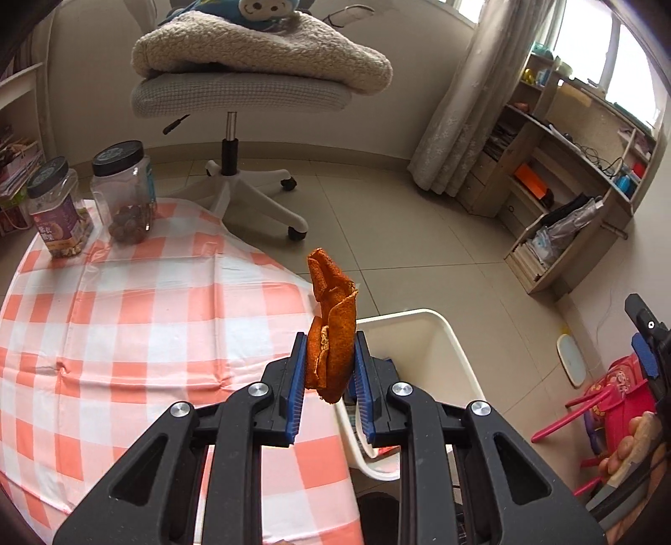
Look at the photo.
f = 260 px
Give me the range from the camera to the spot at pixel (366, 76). 42.9 cm
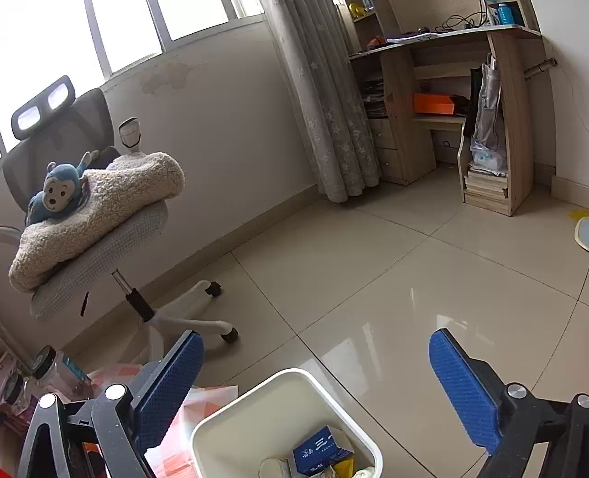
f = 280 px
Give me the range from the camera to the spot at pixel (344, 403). 56.6 cm
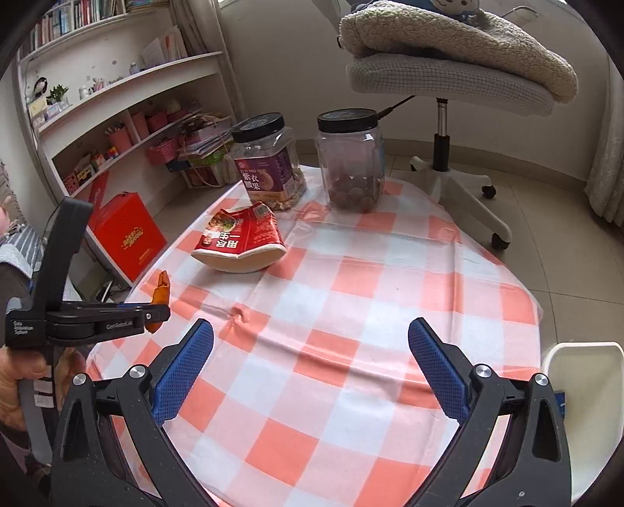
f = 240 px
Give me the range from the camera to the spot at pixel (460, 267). 26.9 cm
